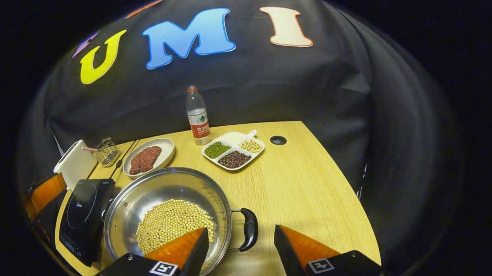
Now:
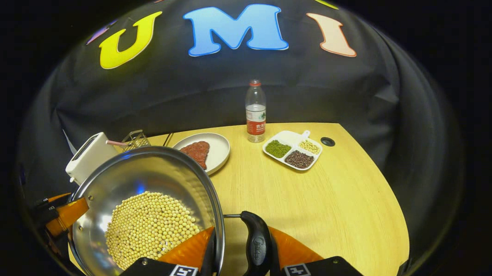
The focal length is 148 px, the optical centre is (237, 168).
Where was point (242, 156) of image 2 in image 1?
[184, 158]
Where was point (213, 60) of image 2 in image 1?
[167, 71]
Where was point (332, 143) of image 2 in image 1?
[283, 141]
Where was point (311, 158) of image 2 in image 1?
[247, 158]
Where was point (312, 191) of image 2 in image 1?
[239, 192]
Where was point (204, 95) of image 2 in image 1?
[160, 103]
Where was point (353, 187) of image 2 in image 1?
[295, 188]
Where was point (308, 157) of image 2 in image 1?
[245, 157]
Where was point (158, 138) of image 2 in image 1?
[125, 145]
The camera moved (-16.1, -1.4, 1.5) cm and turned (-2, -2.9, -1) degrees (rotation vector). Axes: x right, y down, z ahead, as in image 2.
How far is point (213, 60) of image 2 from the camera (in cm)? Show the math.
Match in image 1: (167, 71)
Lens distortion: too large to triangulate
Estimated depth ≈ 37.6 cm
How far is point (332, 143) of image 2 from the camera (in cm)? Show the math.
Match in image 1: (283, 141)
Lens distortion: too large to triangulate
Estimated depth ≈ 44.6 cm
